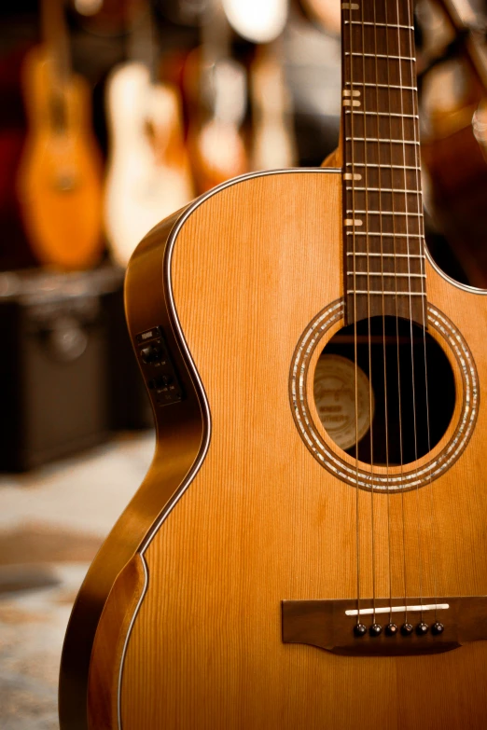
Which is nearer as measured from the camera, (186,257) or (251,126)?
(186,257)

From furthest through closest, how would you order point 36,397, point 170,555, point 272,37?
1. point 272,37
2. point 36,397
3. point 170,555

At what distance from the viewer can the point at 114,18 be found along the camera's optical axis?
3264 millimetres

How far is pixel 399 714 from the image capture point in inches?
30.3

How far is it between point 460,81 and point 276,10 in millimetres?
1375

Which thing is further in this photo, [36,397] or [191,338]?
[36,397]

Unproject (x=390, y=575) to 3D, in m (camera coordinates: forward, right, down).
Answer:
(0.79, 0.15, 0.22)

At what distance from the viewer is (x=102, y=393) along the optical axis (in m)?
3.20

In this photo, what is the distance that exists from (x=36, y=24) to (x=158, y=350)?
284 cm

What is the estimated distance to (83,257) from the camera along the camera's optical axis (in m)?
3.12

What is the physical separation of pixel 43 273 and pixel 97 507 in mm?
1171

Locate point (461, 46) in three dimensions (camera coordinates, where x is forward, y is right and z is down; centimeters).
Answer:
(166, 47, -69)

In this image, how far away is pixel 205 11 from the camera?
3408mm

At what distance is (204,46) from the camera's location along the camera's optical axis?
3.49 metres

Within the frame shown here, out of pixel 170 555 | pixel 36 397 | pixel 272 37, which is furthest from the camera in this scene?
pixel 272 37

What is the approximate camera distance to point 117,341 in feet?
11.1

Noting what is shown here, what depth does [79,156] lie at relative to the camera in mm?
3064

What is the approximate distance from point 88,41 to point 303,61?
95 cm

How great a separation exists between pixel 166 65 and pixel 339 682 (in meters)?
3.27

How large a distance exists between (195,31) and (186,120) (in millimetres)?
402

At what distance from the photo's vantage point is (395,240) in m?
0.86

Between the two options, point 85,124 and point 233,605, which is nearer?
point 233,605

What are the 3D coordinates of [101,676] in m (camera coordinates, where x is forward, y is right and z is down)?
(0.71, -0.13, 0.28)
